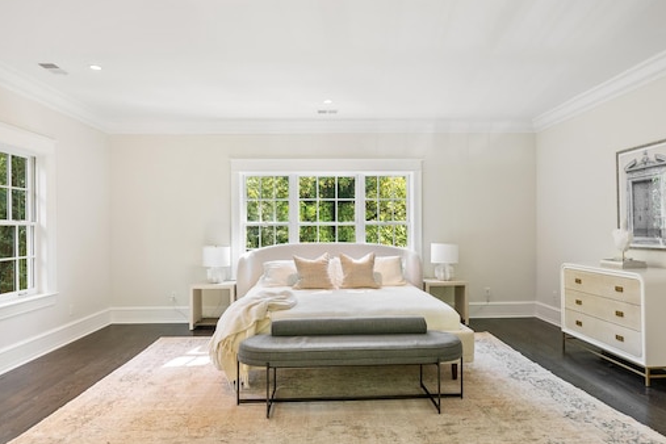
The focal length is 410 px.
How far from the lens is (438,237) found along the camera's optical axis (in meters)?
5.69

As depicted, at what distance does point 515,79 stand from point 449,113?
125 centimetres

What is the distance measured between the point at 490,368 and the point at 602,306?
1167 mm

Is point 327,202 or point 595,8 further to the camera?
point 327,202

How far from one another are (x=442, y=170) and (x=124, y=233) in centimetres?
447

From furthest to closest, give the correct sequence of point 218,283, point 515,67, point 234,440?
point 218,283, point 515,67, point 234,440

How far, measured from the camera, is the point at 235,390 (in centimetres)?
316

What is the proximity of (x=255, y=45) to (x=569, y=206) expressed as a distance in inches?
163

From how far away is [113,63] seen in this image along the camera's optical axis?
365 centimetres

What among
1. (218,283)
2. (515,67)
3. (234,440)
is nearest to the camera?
(234,440)

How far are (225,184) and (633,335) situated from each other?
15.7 feet

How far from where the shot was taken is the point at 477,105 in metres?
4.98

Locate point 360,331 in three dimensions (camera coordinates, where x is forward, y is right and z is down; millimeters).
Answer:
(3088, 211, 843)

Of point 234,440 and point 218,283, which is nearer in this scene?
point 234,440

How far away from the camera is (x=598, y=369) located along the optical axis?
11.7 ft

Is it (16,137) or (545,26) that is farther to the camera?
(16,137)

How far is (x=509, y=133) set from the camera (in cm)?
575

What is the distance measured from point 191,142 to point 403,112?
2.90 metres

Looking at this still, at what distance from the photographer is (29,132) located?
406cm

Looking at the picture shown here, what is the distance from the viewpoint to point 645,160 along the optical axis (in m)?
3.85

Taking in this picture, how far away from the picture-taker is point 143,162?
559 centimetres

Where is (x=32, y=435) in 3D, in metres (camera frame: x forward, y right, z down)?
(2.46, -1.86, 1.32)

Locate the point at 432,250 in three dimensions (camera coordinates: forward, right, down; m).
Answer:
(5.35, 1.32, 0.38)
